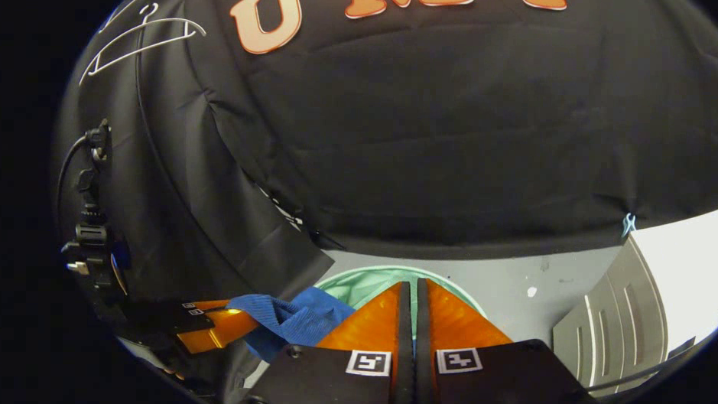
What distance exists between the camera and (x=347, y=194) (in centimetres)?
105.1

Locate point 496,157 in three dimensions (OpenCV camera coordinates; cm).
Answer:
(49.9, -18.1, 78.3)

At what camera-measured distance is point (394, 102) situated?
72.4cm

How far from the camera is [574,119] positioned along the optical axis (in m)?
0.582

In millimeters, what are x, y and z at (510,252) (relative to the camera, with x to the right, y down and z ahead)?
(791, 333, 1116)

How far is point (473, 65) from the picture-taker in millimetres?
588

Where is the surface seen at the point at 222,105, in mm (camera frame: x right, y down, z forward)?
(-579, -410, 817)

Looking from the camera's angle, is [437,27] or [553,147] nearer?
[437,27]

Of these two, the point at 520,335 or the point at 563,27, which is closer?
the point at 563,27

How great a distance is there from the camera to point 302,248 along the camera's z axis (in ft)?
4.027

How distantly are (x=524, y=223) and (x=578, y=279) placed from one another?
540 millimetres

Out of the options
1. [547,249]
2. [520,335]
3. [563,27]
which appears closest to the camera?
[563,27]

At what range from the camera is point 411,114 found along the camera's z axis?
74.2 cm

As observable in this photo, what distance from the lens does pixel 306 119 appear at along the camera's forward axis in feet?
2.731

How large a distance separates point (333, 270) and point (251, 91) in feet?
3.421

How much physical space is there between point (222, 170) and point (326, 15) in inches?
31.02

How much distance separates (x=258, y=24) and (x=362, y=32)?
1.223 ft

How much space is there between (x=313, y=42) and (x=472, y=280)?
54.97 inches

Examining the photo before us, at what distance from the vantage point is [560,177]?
75.6 cm

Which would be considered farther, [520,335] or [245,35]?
[520,335]

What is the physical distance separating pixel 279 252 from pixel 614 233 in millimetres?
1819

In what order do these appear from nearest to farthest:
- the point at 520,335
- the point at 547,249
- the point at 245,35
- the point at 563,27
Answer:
the point at 563,27
the point at 245,35
the point at 520,335
the point at 547,249

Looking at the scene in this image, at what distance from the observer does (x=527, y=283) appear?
1.007 m
